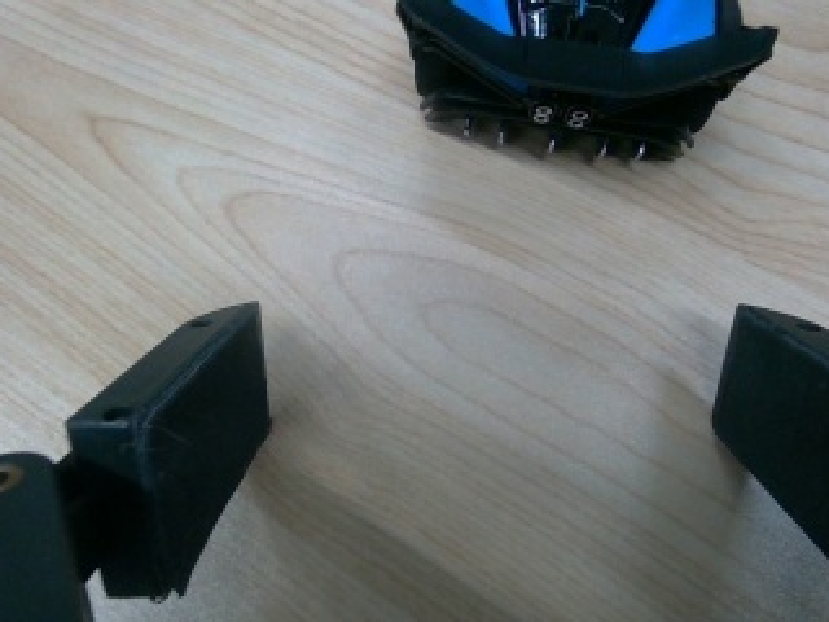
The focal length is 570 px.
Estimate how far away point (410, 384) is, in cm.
10.5
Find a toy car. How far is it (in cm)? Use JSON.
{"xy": [612, 71], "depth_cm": 10.4}
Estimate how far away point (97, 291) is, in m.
0.115
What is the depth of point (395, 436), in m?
0.100
